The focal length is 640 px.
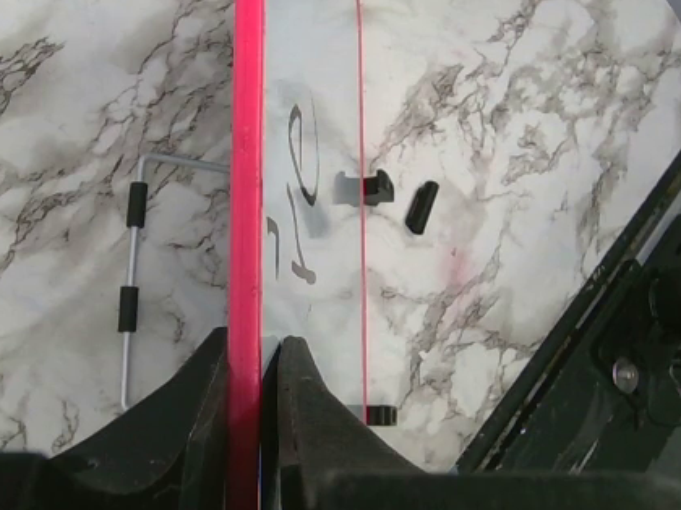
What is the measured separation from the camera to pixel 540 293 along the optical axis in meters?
0.53

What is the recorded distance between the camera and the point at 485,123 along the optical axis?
1.724 feet

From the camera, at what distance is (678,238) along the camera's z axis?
2.046 feet

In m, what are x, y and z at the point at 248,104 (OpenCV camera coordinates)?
(-0.018, -0.029, 0.122)

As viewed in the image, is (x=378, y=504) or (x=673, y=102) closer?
(x=378, y=504)

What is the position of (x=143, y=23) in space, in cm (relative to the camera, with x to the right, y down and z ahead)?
(-12.3, -14.4, 38.8)

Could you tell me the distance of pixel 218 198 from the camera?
394mm

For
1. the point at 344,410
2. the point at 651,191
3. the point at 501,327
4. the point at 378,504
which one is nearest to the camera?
the point at 378,504

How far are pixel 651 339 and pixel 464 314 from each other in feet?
0.65

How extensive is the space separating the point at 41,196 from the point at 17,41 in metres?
0.09

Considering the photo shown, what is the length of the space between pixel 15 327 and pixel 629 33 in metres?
0.61

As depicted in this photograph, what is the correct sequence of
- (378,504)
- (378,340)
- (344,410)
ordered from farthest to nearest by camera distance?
(378,340) > (344,410) > (378,504)

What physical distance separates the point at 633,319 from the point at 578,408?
10.0cm

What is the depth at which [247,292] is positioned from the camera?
11.6 centimetres

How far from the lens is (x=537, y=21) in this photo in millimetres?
580

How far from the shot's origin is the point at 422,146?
1.599 feet

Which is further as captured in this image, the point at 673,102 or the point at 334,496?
the point at 673,102

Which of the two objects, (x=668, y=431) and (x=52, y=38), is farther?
(x=668, y=431)

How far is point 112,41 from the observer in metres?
0.38

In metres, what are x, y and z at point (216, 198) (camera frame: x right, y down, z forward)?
(-0.078, -0.035, 0.393)

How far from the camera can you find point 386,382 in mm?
435

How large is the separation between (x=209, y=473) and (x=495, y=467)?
16.59 inches

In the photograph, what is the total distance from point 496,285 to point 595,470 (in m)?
0.17
